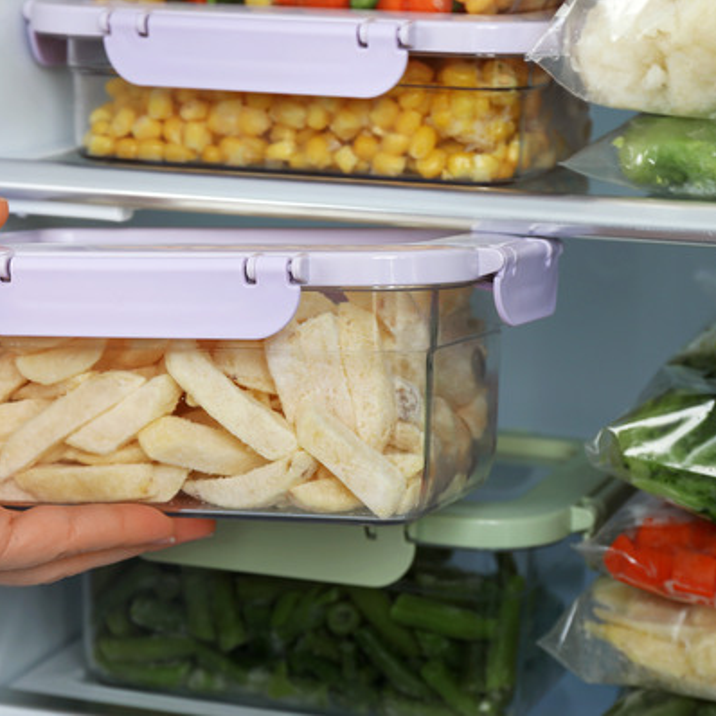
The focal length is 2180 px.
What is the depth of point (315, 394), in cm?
67.4
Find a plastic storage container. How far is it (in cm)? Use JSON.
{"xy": [227, 364], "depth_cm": 68.6}
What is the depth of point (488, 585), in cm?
79.6
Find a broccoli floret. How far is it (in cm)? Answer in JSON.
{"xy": [697, 155], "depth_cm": 70.3}
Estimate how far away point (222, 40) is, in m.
0.762
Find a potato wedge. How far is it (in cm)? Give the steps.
Position in the image: (101, 483)
Opposite edges: (17, 483), (186, 477)
Apparent span = sqrt((186 - 17)**2 + (483 - 477)**2) = 169 px
Real span ~ 5.4 cm
Depth = focal length * real span / apparent span = 2180 * 5.4 / 169 = 69.7 cm
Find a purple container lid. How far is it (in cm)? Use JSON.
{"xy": [220, 277], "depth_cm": 66.7}
